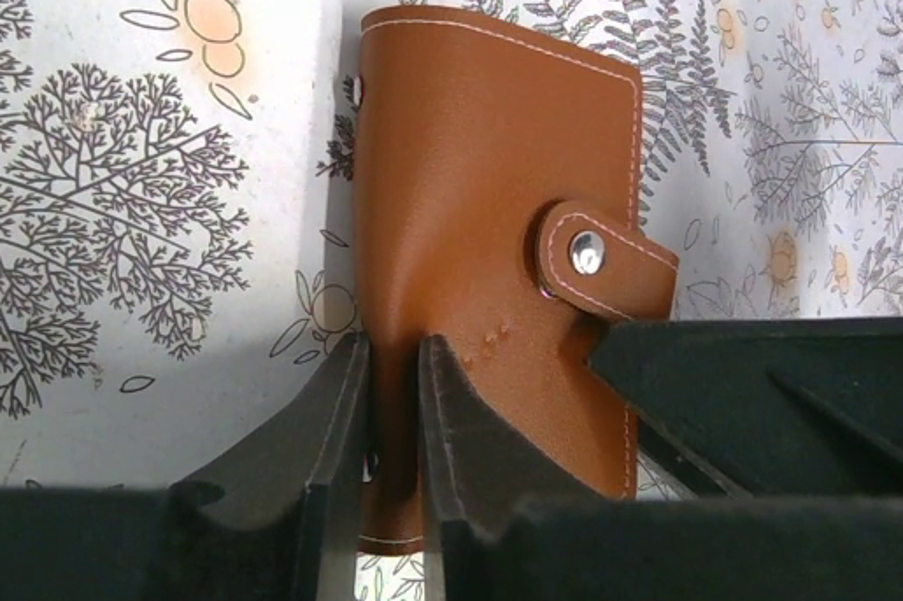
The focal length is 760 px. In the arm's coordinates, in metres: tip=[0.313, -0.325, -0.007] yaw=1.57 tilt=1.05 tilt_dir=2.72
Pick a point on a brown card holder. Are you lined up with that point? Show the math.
Brown card holder: pixel (500, 120)
Going straight down, the gripper lands at: (369, 346)
Error right in the picture ≈ 0.021 m
Error up in the picture ≈ 0.047 m
Picture right, in the arm's axes = (cos(yaw), sin(yaw)) = (cos(1.57), sin(1.57)) = (0.001, 1.000)
Picture up, in the arm's axes = (-sin(yaw), cos(yaw)) = (-1.000, 0.001)
Move = error right · picture right + error up · picture up = 0.021 · (0.001, 1.000) + 0.047 · (-1.000, 0.001) = (-0.047, 0.021) m
Target = tip + move = (0.313, -0.325) + (-0.047, 0.021) = (0.266, -0.304) m
Distance to move = √((-0.047)² + 0.021²) = 0.051 m
Lined up (within 0.02 m)? 0.051 ≥ 0.02, so no
